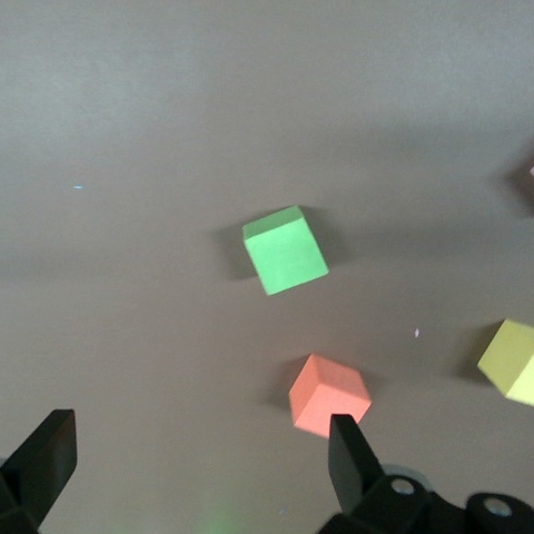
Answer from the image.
<question>Scanning this photo from bottom to top, which do you reach first, the green cube at (284,249) or the orange cube at (328,393)?
A) the green cube
B) the orange cube</question>
<answer>B) the orange cube</answer>
<question>Would packing the orange cube at (328,393) away shrink the tally of items right of the gripper in the camera's view?
A) yes
B) no</question>
<answer>A) yes</answer>
